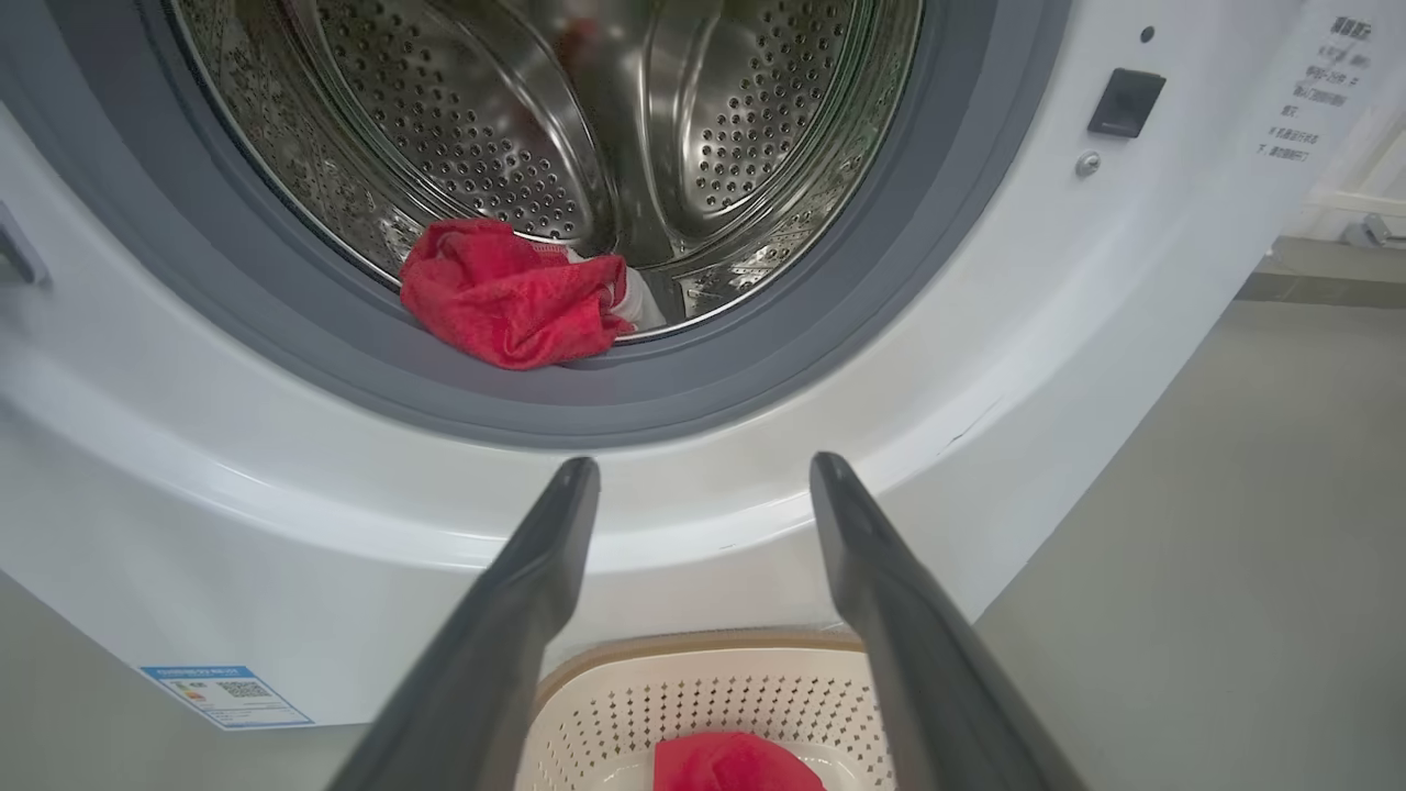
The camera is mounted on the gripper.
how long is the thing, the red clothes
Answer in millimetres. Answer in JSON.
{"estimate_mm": 122}

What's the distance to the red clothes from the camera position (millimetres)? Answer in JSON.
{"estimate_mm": 265}

